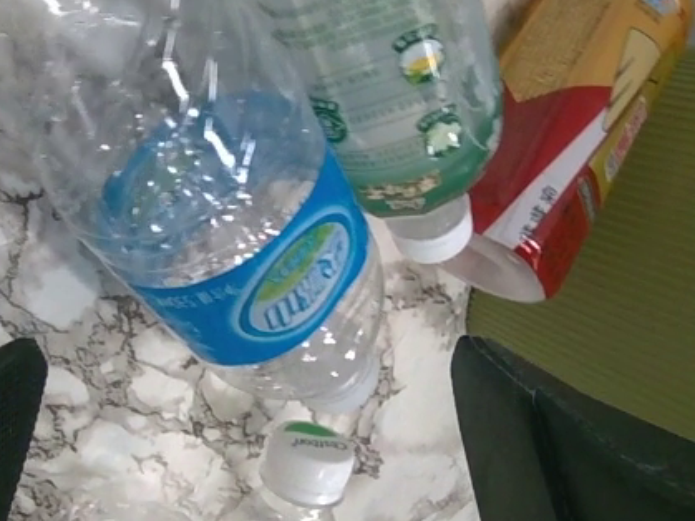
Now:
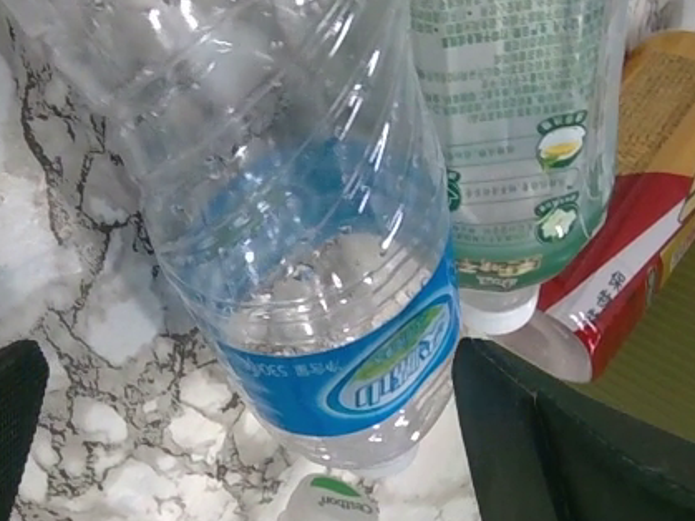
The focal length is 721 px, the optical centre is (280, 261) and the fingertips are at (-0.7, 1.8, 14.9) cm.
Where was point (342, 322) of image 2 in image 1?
[226, 244]
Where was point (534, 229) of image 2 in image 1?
[422, 145]
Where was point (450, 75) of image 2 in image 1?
[297, 10]
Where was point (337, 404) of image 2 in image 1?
[250, 327]
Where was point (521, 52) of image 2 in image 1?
out of view
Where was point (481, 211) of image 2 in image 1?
[368, 136]
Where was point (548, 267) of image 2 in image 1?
[451, 183]
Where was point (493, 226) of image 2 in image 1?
[383, 148]
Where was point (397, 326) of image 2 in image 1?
[284, 244]
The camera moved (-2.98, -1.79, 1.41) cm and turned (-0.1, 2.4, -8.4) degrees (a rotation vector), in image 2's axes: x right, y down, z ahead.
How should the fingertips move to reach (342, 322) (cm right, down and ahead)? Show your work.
Same point in image 1: (226, 244)
Lens distortion: small
Corrected for the turn = (226, 244) rotated by (0.1, -2.4, 8.4) degrees = (199, 233)
Shift in x = 199 − 342 = -143 px
Pixels from centre = 199 − 280 = -81 px
Depth = (focal length × move right − pixels from centre × move ahead) ÷ shift = (721 × (-2.98) − (-81) × 1.41) ÷ (-143) = (-2148.58 − (-114.21)) ÷ (-143) = -2034.37 ÷ (-143) = 14.2 cm
Right of the camera = (x − centre x) × depth ÷ focal length = (342 − 280) × 14.2 ÷ 721 = 1.2 cm
Down from the camera = (y − centre y) × depth ÷ focal length = (322 − 261) × 14.2 ÷ 721 = 1.2 cm
Offset = (right, down, depth) − fingertips = (1.2, 1.2, 14.2) − (-0.7, 1.8, 14.9) = (1.9, -0.6, -0.7) cm
Between the fingers? yes
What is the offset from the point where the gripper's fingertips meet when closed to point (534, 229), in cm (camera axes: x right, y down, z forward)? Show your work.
Same point in image 1: (422, 145)
Lens distortion: small
Corrected for the turn = (422, 145) rotated by (0.1, -2.4, 8.4) degrees = (406, 164)
Shift in x = 406 − 534 = -128 px
Pixels from centre = 406 − 280 = 126 px
Depth = (focal length × move right − pixels from centre × move ahead) ÷ shift = (721 × (-2.98) − 126 × 1.41) ÷ (-128) = (-2148.58 − 177.66) ÷ (-128) = -2326.24 ÷ (-128) = 18.2 cm
Right of the camera = (x − centre x) × depth ÷ focal length = (534 − 280) × 18.2 ÷ 721 = 6.4 cm
Down from the camera = (y − centre y) × depth ÷ focal length = (229 − 261) × 18.2 ÷ 721 = -0.8 cm
Offset = (right, down, depth) − fingertips = (6.4, -0.8, 18.2) − (-0.7, 1.8, 14.9) = (7.1, -2.6, 3.3) cm
Between the fingers? no
